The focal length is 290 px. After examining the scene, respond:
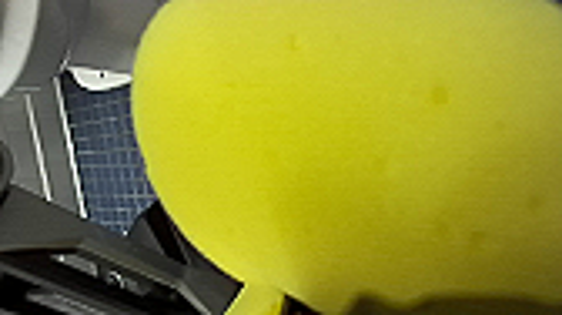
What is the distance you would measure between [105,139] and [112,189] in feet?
0.599

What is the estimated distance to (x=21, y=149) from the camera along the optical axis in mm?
989

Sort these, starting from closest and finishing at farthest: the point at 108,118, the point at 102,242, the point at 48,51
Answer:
the point at 102,242
the point at 48,51
the point at 108,118

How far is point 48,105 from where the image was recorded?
3.512ft

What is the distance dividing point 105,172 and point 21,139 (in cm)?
28.3

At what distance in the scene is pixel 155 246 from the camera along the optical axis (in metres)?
0.562

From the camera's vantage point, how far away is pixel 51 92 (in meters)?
1.076

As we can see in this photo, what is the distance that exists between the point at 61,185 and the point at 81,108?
0.992ft

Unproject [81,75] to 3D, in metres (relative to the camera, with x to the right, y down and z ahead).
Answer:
(-0.647, -0.287, 0.983)

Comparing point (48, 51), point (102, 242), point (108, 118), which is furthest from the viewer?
point (108, 118)

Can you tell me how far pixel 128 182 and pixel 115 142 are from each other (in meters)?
0.146

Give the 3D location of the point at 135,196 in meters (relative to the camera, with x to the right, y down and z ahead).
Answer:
(-0.474, 0.124, 1.005)

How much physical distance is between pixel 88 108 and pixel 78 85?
93 mm

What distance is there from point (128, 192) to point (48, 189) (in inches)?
12.35

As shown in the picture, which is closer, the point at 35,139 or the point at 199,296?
the point at 199,296

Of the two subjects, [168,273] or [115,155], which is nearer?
[168,273]

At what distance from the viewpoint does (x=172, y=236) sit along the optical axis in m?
0.573

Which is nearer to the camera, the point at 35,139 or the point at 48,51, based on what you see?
the point at 48,51

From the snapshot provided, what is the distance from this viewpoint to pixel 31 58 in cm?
49.4

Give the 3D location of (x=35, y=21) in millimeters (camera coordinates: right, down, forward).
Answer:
(-363, -211, 442)

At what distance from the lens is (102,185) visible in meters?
1.080

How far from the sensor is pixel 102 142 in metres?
1.038

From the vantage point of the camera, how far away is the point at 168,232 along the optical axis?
0.576 metres
